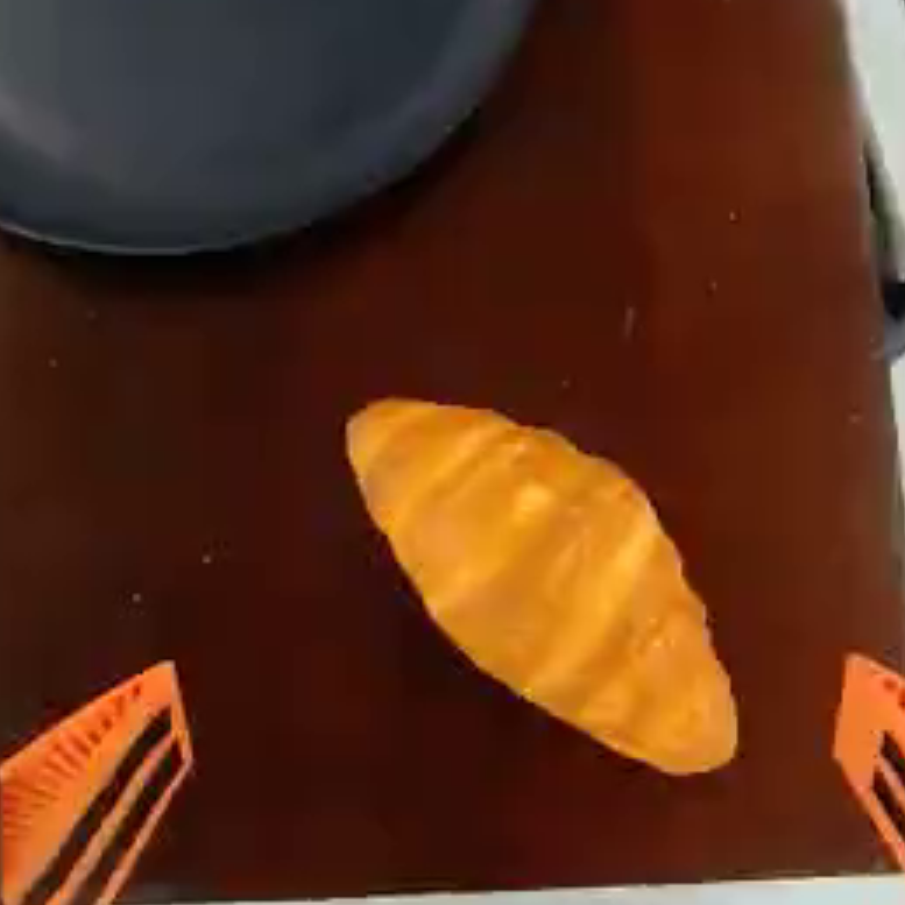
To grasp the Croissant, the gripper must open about 6.4 centimeters.
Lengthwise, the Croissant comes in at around 12.1 centimeters.
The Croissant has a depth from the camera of 22.0 centimeters.
